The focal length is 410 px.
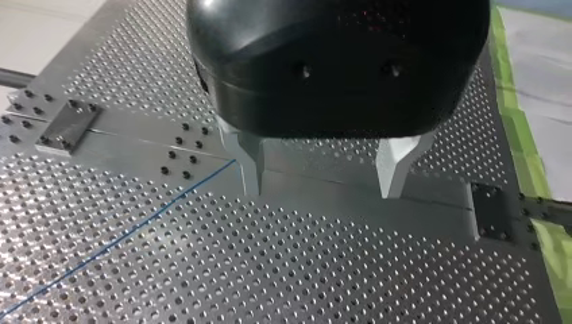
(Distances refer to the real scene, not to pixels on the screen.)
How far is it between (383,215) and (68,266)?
1.316ft

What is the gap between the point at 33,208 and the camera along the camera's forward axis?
50.6 centimetres

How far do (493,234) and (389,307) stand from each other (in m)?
0.199

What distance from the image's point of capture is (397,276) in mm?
518

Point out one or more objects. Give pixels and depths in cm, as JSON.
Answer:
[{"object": "perforated silver metal table", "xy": [337, 270], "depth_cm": 51.1}]

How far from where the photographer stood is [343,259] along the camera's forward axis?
0.521m

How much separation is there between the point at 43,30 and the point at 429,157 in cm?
188.7

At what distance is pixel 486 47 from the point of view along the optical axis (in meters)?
0.902

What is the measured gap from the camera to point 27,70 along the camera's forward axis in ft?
5.512

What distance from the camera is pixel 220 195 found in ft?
1.831

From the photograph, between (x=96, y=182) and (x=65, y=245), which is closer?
(x=65, y=245)

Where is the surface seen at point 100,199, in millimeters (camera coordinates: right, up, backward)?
(-244, -31, -528)

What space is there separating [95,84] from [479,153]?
0.636 metres

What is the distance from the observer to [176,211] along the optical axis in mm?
531

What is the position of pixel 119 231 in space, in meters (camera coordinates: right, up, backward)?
(-0.210, -0.069, -0.504)

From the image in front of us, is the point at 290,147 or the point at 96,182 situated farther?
the point at 290,147

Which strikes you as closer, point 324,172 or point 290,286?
point 290,286

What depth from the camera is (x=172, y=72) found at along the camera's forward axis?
70.5 centimetres
